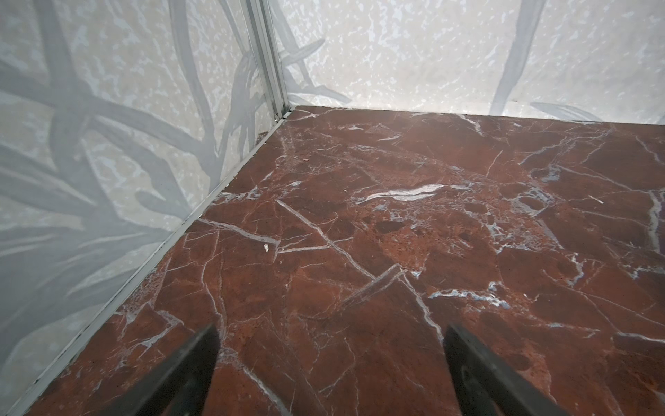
the point at (420, 363) distance from lens (millimeters): 151
the point at (502, 49) z distance from camera (millimeters): 328
the point at (390, 242) range from camera (millimeters): 216
